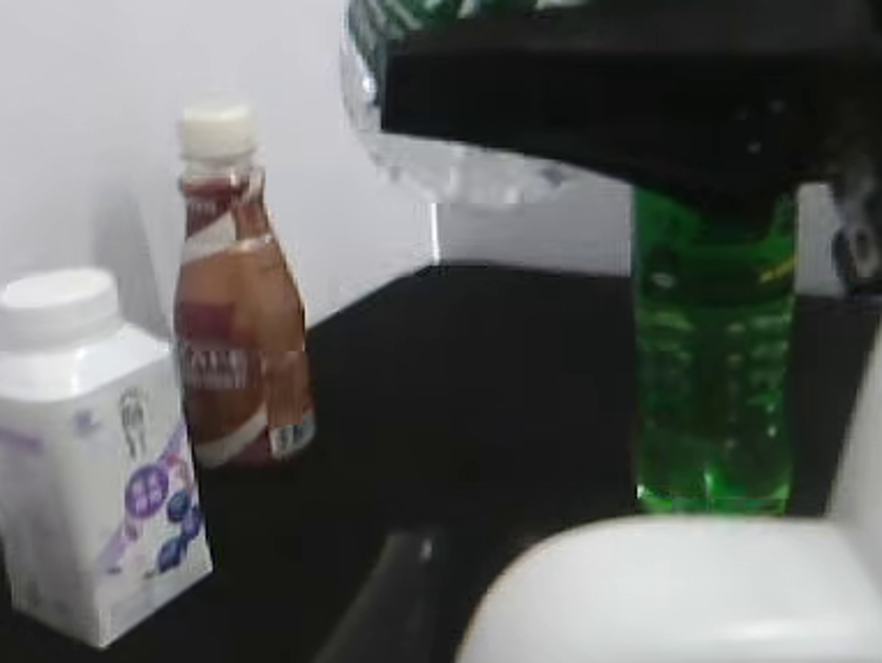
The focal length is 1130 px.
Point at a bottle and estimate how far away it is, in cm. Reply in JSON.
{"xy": [236, 310], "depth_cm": 41.9}
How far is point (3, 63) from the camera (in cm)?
45.0
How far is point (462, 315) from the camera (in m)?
0.537
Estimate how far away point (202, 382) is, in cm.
42.4
